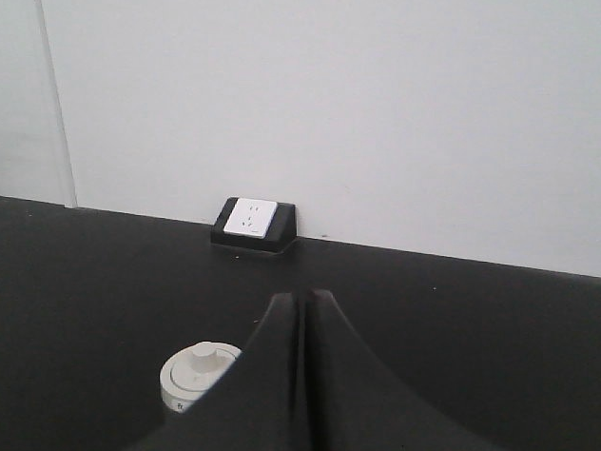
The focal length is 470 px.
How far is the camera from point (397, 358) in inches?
22.91

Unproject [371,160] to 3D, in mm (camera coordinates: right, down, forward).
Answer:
(127, -117, 836)

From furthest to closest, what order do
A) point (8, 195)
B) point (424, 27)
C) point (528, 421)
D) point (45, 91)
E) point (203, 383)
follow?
point (8, 195)
point (45, 91)
point (424, 27)
point (528, 421)
point (203, 383)

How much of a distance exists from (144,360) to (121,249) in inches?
14.13

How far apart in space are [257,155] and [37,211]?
0.56 meters

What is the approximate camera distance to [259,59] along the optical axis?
844 millimetres

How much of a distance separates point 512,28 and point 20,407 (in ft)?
2.63

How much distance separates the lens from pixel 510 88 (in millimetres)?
718

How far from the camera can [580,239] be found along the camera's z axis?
2.503 ft

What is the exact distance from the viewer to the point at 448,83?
746mm

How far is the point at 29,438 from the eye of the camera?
1.544ft

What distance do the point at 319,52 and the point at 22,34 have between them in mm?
680

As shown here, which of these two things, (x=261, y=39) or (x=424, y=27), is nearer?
(x=424, y=27)

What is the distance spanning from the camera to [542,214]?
768 millimetres

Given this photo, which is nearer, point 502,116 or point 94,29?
point 502,116

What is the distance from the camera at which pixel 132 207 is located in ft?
3.53

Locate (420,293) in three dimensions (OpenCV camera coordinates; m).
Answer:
(0.185, 0.105, 0.726)

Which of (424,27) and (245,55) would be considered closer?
(424,27)

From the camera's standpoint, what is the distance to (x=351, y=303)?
700mm

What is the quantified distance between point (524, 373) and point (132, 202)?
2.803 feet

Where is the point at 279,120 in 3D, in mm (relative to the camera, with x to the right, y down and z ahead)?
(-40, -197, 871)

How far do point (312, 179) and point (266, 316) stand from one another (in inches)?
31.40

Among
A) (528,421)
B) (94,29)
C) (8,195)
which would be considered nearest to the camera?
(528,421)
